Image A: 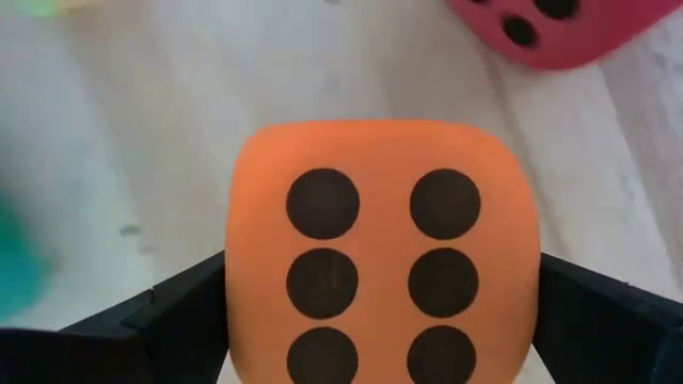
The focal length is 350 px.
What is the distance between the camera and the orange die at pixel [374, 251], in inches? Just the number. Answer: 3.1
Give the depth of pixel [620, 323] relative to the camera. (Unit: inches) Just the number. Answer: 2.6
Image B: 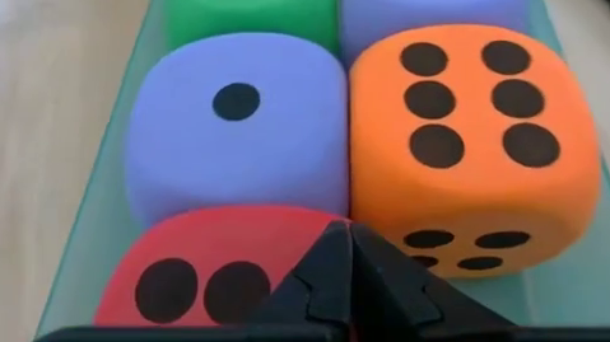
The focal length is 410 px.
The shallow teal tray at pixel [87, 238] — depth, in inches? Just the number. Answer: 5.8
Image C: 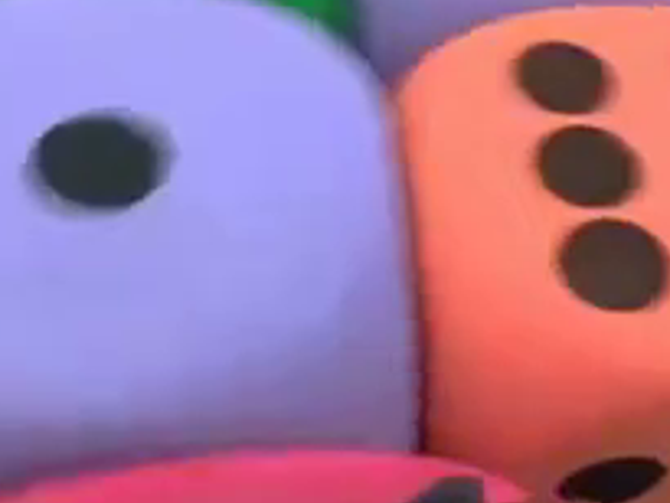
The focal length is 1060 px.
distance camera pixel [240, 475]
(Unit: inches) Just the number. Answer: 4.6
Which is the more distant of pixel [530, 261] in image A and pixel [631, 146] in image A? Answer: pixel [631, 146] in image A
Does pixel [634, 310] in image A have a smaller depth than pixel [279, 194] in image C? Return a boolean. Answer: true
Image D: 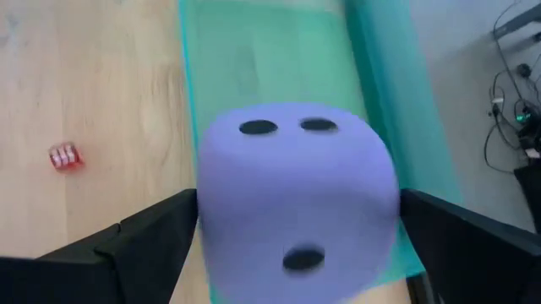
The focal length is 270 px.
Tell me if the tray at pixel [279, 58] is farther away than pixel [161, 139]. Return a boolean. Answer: true
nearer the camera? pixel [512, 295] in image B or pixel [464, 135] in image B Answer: pixel [464, 135] in image B
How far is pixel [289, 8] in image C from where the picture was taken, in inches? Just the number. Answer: 7.7
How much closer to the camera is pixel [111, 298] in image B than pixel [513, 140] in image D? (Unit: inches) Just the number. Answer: 65.4
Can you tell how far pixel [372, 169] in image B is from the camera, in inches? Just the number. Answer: 4.2
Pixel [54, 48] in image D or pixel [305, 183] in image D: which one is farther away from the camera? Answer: pixel [54, 48] in image D
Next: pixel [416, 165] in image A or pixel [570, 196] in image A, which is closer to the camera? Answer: pixel [416, 165] in image A
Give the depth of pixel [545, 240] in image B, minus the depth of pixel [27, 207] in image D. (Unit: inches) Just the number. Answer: -1.8
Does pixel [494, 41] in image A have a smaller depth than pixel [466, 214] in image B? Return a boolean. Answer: false
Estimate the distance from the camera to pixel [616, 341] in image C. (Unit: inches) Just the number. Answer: 5.3
